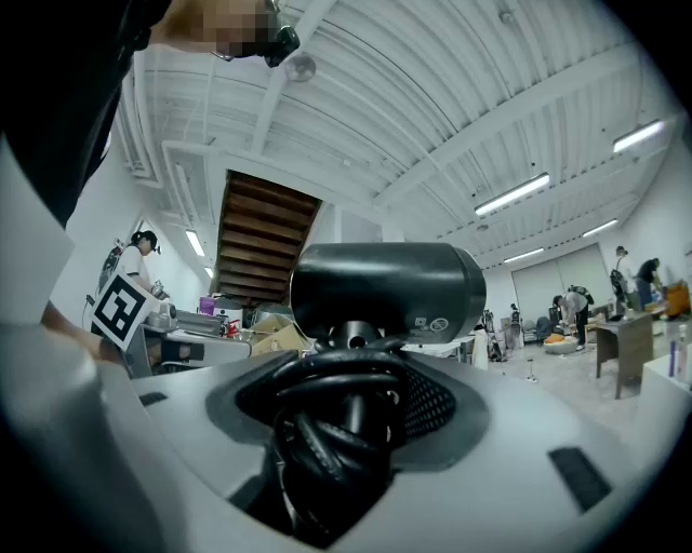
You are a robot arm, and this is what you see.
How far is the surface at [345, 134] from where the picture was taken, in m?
1.4
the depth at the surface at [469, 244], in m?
3.3
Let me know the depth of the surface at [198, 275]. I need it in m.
3.5
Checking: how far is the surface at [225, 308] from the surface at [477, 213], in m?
3.5
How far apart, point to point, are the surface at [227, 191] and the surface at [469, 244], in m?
4.7
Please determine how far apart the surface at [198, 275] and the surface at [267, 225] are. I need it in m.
3.3
